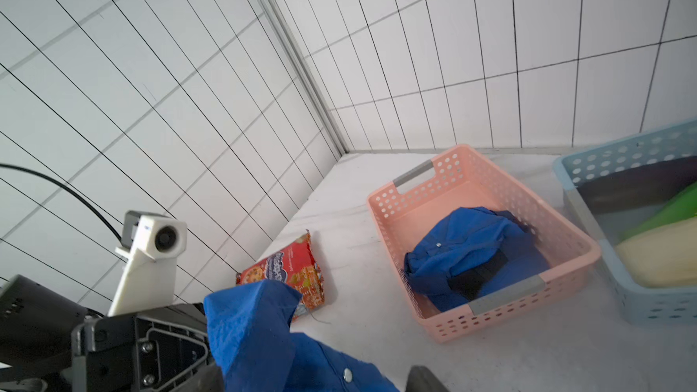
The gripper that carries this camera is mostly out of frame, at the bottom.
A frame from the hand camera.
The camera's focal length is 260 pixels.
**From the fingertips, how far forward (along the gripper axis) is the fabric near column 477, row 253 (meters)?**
0.257 m

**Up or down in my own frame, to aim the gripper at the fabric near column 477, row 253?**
down

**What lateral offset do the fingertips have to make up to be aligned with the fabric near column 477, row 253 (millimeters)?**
228 mm to the right

